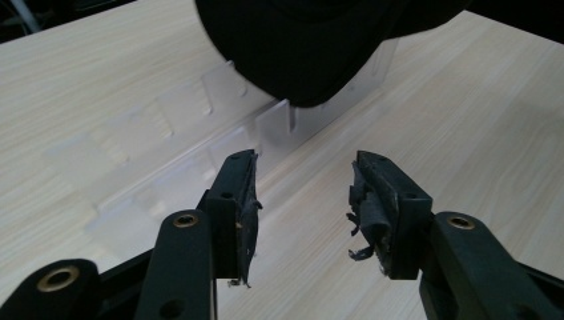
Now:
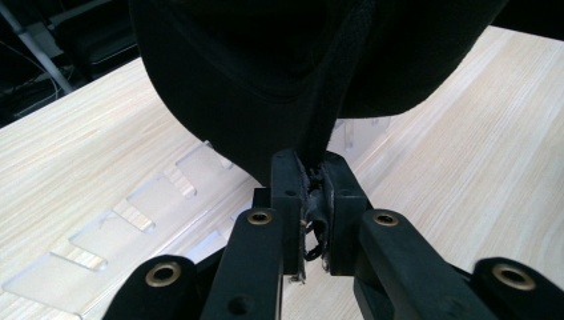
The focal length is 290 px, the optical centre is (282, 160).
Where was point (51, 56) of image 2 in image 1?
[26, 0]
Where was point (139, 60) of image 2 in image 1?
[140, 2]
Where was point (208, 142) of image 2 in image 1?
[232, 62]
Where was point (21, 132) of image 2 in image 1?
[20, 51]
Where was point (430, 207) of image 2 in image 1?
[414, 147]
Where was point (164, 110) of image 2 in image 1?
[172, 47]
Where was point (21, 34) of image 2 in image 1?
out of view
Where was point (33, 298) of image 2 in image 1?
[67, 173]
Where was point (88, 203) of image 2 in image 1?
[98, 119]
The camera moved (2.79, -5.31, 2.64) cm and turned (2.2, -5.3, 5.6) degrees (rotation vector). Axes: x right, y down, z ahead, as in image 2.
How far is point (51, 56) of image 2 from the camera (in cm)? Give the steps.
In image 1: (26, 0)
Lens distortion: small
Corrected for the turn = (26, 0) rotated by (-2.2, 5.3, -5.6) degrees = (62, 47)
Shift in x = 62 - 51 = 11 px
Pixels from centre = 62 - 282 = -220 px
Depth = (focal length * move right - pixels from centre * move ahead) / shift = (290 * 2.79 - (-220) * 2.64) / 11 = (809.1 - (-580.8)) / 11 = 1389.9 / 11 = 126.4 cm
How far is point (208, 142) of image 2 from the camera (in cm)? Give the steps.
In image 1: (232, 62)
Lens distortion: small
Corrected for the turn = (232, 62) rotated by (-2.2, 5.3, -5.6) degrees = (251, 79)
Shift in y = 79 - 142 = -63 px
Pixels from centre = 79 - 160 = -81 px
Depth = (focal length * move down - pixels from centre * move ahead) / shift = (290 * (-5.31) - (-81) * 2.64) / (-63) = (-1539.9 - (-213.84)) / (-63) = -1326.06 / (-63) = 21.0 cm
